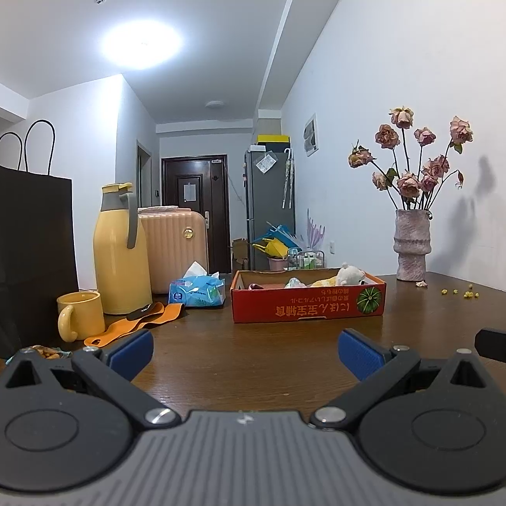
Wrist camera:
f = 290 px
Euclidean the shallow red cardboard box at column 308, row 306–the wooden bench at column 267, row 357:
17.8 centimeters
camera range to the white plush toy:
60.8 centimeters
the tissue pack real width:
7.8 centimeters
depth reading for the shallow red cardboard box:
56.5 centimeters
